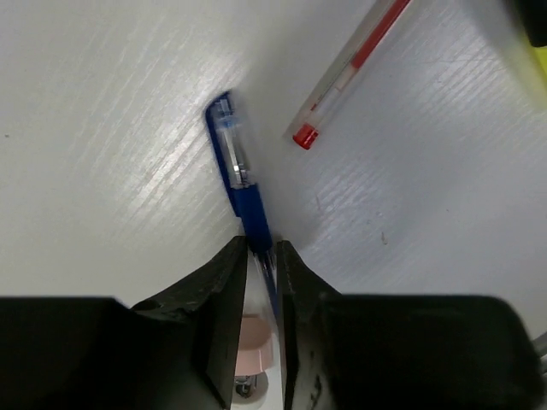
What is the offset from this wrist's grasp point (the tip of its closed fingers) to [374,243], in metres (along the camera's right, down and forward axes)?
(0.052, 0.000, 0.003)

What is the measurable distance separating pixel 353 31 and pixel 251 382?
6.45 inches

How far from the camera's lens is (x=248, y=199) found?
138mm

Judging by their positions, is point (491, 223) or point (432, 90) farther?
point (491, 223)

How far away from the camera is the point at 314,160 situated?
0.445ft

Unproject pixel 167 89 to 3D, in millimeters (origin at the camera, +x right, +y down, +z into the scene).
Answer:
(-40, -44, 124)

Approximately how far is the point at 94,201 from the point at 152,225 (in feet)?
0.086

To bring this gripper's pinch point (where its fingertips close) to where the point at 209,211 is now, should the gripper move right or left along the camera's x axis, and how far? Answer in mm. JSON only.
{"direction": "left", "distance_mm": 21}

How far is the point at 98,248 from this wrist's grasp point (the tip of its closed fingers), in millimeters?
74

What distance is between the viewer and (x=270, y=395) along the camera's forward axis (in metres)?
0.194

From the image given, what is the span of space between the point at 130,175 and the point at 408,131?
0.372ft

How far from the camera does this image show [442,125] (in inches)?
5.13

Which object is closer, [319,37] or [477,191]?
[319,37]

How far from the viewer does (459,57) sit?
0.397 ft

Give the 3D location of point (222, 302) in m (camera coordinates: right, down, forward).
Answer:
(-0.013, 0.024, 0.087)

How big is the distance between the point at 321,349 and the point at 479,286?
0.163 metres

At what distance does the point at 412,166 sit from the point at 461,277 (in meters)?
0.065

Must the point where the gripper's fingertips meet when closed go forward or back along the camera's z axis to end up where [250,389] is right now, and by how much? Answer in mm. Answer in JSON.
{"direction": "forward", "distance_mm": 19}

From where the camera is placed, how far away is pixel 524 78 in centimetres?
12.4

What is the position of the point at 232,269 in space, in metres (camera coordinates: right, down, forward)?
(-0.013, 0.019, 0.104)

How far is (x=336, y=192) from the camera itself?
141mm

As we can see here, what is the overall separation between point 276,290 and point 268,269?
0.044 ft

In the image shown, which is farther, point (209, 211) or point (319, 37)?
point (209, 211)

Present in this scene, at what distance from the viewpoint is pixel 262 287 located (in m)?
0.161

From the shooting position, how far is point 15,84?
0.123 meters
